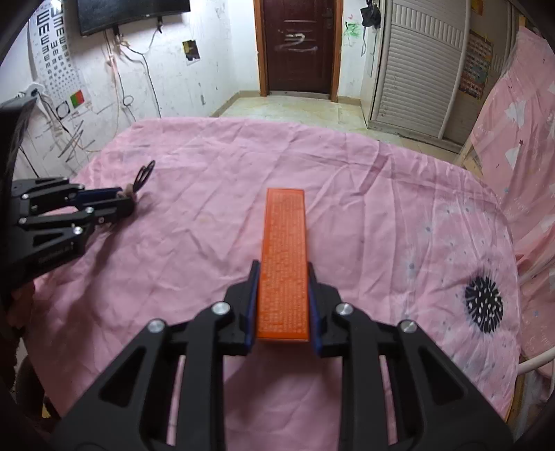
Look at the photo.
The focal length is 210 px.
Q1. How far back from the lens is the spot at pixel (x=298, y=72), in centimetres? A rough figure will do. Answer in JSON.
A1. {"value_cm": 201}

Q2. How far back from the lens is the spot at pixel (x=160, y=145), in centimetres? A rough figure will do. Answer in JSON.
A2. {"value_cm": 23}

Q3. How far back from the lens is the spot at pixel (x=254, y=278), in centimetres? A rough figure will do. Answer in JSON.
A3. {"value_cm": 10}

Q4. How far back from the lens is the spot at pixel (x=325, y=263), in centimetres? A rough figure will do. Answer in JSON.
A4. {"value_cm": 13}

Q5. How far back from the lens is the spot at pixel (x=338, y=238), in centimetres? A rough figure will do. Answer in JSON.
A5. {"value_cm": 14}

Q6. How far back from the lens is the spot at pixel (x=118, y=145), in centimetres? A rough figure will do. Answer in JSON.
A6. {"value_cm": 25}

